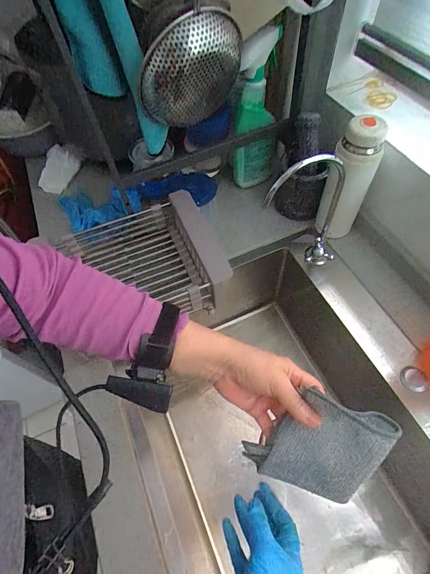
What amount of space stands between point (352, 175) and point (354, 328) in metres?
0.25

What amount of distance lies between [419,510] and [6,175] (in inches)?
45.40

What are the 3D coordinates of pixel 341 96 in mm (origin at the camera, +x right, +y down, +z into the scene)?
(243, -365, 604)

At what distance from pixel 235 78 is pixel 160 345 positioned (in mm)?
367

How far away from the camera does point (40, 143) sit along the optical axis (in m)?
0.79

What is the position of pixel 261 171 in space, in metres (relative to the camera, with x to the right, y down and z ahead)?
(0.102, -0.254, 0.695)

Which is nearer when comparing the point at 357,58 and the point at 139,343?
the point at 139,343

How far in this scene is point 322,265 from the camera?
60.0cm

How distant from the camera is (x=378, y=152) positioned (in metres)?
0.47

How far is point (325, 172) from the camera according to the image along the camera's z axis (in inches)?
22.06

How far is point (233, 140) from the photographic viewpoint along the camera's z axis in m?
0.58

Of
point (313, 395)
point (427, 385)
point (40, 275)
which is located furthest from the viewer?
point (427, 385)

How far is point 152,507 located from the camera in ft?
1.33

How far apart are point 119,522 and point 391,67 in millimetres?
813

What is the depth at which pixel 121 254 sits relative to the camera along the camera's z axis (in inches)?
24.15

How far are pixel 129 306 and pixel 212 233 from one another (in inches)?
13.99

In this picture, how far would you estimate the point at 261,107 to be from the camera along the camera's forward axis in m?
0.58

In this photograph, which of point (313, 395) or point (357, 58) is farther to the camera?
point (357, 58)

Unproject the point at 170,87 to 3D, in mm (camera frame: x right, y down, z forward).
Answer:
(-54, -244, 386)

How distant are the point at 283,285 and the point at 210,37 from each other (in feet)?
1.52

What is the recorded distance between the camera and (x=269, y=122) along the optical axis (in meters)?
0.60

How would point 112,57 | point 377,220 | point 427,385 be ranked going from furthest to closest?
point 377,220 → point 427,385 → point 112,57
